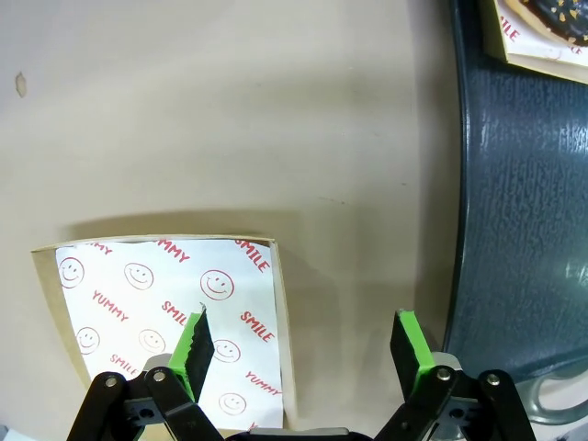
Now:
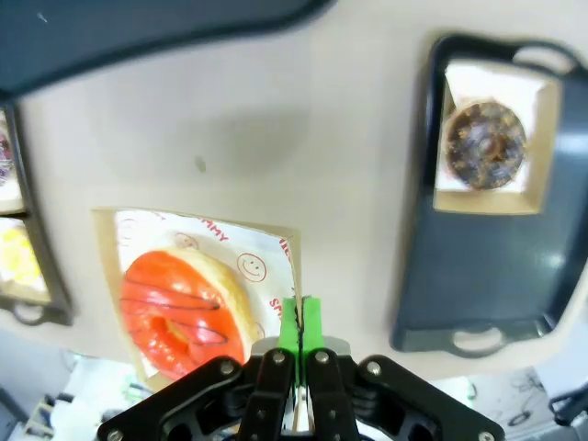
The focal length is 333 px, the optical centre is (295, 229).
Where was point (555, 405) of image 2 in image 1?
out of view
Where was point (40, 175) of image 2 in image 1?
out of view
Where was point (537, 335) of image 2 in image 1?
out of view
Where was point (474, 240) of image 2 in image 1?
[577, 182]
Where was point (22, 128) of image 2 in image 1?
out of view
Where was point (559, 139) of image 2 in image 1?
out of view
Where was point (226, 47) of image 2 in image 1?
out of view
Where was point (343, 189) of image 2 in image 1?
[277, 67]
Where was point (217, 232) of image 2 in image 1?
moved
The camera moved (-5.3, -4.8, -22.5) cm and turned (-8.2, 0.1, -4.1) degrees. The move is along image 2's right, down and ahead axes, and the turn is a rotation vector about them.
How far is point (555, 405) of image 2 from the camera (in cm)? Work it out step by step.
In image 1: out of view, so can't triangulate
Depth: about 138.0 cm
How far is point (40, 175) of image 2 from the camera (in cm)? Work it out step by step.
In image 1: out of view, so can't triangulate
Depth: about 35.7 cm
